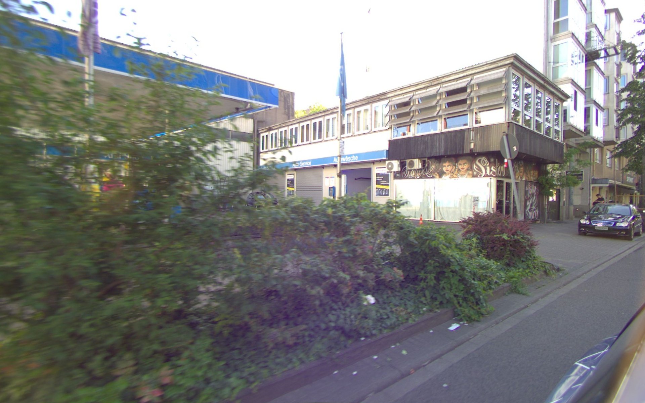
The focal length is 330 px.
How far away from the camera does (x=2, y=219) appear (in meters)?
1.90

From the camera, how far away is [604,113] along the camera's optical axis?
86.1ft

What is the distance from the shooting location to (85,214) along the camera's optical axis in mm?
2362

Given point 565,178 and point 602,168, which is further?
point 602,168

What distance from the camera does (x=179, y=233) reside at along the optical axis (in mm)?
2562

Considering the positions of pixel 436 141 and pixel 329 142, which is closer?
pixel 436 141

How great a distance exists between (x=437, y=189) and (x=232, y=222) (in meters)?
16.8

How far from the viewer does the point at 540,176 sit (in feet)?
64.4

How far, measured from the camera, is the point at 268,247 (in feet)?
25.1

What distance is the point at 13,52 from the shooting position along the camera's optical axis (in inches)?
78.7

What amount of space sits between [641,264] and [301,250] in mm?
8068

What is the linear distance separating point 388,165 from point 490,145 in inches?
218

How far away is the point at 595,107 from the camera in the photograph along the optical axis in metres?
24.6

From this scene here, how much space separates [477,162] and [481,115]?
243cm

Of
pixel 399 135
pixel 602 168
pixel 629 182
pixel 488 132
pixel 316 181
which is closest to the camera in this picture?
pixel 488 132

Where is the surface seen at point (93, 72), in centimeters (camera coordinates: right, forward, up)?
(-133, 198, 72)

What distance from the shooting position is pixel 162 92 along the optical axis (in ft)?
9.84

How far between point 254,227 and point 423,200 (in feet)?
54.4

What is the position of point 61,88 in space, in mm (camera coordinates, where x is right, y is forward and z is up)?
(-1653, 2150, 676)

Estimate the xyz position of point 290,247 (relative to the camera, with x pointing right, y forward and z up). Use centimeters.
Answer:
(-67, 800, -114)

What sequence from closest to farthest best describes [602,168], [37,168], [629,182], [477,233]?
1. [37,168]
2. [477,233]
3. [602,168]
4. [629,182]

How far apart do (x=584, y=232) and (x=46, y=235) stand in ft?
59.4

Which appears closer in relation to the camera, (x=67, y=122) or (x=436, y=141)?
(x=67, y=122)
